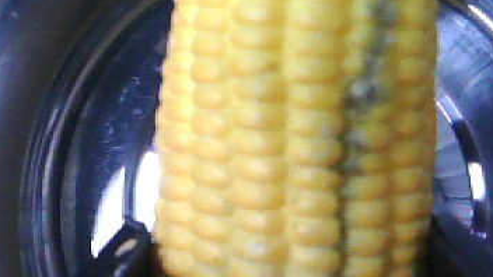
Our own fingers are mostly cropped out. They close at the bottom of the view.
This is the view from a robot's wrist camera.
How far away from the fingertips is the corn near x=294, y=122? Round it. Write numbers in words.
Three centimetres
